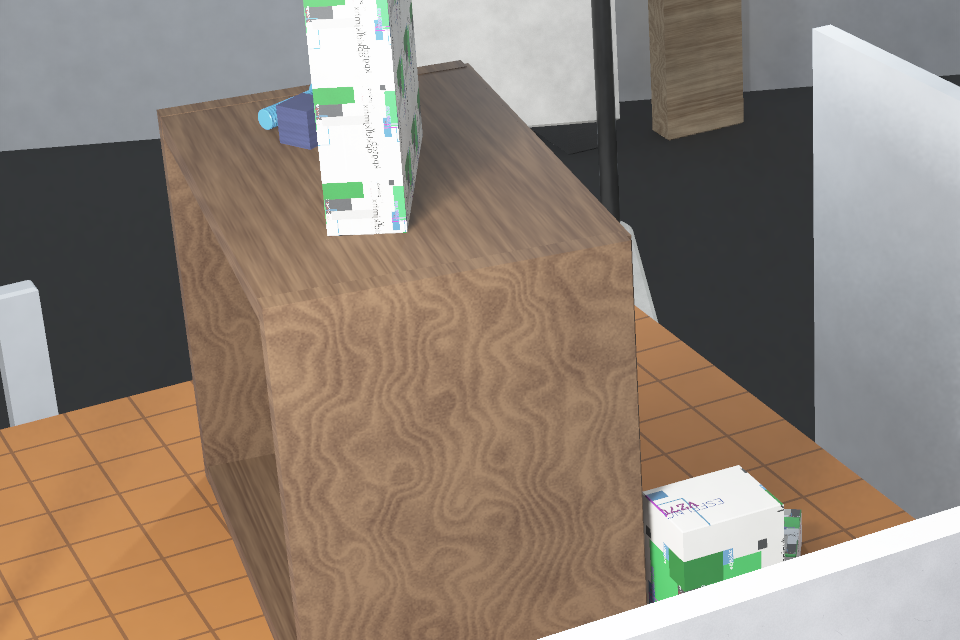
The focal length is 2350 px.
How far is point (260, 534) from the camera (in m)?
1.767
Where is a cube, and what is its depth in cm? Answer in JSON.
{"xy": [297, 121], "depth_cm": 165.6}
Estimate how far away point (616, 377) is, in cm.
151.5
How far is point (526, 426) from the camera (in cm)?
151.0
